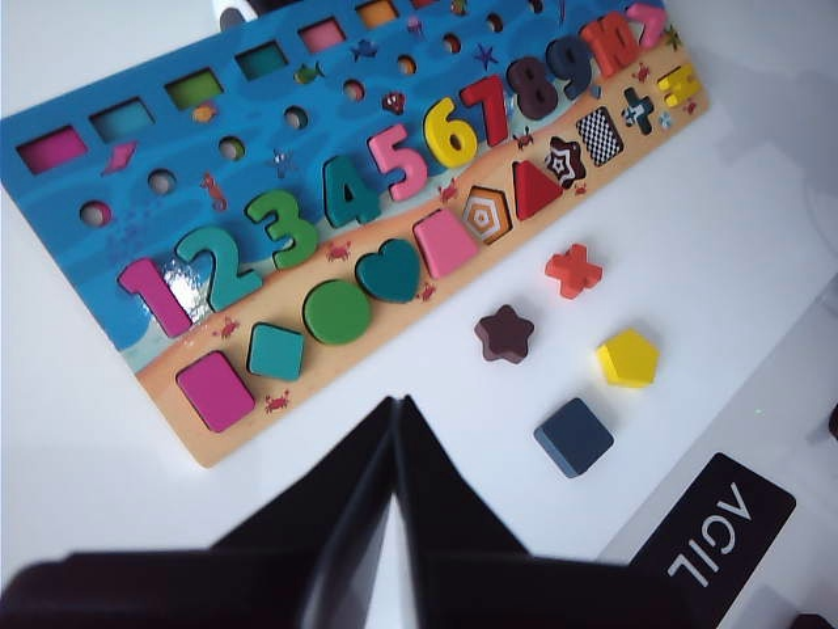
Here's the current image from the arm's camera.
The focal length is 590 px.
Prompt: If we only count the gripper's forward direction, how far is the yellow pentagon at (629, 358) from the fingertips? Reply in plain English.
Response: Measured along the approach axis, the fingertips are short of the yellow pentagon at (629, 358) by 0.205 meters.

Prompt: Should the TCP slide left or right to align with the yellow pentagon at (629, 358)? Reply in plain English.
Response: Aligning the TCP with the yellow pentagon at (629, 358) requires a shift to the right.

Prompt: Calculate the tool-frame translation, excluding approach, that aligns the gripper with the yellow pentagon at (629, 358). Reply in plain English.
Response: To line the gripper up with the yellow pentagon at (629, 358) in its own frame, it should move 0.119 meters right and 0.107 meters down.

